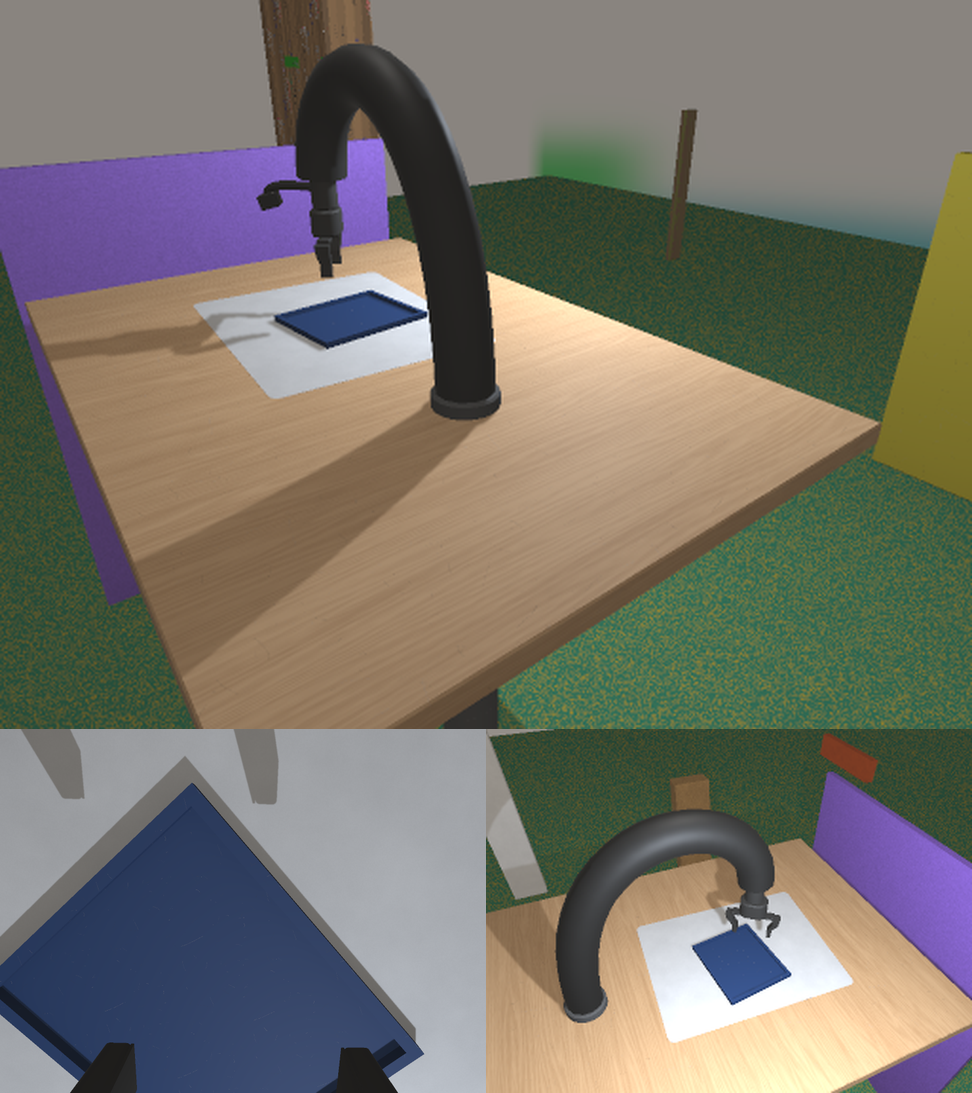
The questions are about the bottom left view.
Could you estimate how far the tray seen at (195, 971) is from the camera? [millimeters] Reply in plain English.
Seen from the camera, the tray seen at (195, 971) lies at a depth of 195 millimeters.
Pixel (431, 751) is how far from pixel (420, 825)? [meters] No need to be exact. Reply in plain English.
The segment joining pixel (420, 825) and pixel (431, 751) has a length of 0.03 meters.
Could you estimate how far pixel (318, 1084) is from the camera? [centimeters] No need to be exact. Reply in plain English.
The range from the camera to pixel (318, 1084) is 21 centimeters.
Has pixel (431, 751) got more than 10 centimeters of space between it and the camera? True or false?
true
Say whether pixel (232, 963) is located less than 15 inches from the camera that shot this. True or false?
true
